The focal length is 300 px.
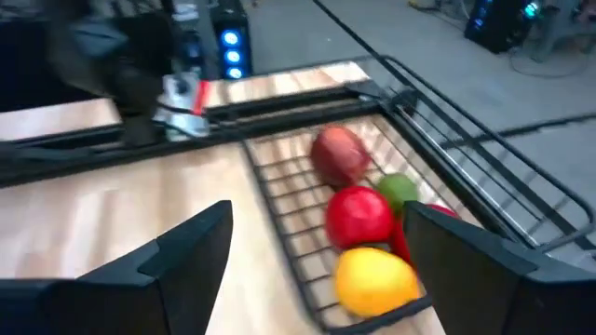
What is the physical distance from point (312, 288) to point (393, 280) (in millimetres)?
82

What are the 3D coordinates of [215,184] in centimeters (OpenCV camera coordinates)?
(-10.3, 2.4, 38.8)

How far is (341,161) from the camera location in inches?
13.43

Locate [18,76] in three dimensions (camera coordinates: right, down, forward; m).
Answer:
(-0.959, -0.306, 1.037)

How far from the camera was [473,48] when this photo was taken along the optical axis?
2.678m

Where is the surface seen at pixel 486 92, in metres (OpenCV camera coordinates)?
(1.349, -0.521, 2.147)

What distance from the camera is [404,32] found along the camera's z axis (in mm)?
2928

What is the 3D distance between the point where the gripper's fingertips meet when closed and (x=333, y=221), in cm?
18.6

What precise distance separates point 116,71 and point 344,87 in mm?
339

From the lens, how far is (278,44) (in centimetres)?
261.7

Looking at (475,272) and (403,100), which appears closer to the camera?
(475,272)

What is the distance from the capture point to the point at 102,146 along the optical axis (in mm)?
409

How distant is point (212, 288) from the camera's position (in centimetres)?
8.8

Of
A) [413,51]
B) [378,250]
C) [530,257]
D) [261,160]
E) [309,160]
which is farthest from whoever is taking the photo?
[413,51]

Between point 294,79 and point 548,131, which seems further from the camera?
point 548,131

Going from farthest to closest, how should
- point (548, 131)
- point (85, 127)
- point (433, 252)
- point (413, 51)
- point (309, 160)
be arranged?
point (413, 51) → point (548, 131) → point (85, 127) → point (309, 160) → point (433, 252)

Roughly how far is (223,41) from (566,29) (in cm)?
266.8

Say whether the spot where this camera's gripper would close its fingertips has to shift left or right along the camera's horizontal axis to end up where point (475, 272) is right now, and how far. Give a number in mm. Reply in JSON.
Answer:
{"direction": "right", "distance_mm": 31}

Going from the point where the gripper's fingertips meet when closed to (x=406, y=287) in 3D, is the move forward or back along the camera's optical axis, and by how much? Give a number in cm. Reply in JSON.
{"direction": "forward", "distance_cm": 14.1}

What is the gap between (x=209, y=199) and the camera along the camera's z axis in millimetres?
370

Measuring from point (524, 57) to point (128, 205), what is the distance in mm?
3215

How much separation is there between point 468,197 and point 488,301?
337mm

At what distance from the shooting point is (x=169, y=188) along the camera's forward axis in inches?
15.01

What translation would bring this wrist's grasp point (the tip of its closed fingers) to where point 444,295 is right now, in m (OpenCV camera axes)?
(0.030, 0.017, -0.026)

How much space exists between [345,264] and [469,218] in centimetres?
18.6

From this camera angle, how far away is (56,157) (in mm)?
383

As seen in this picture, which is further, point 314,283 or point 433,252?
point 314,283
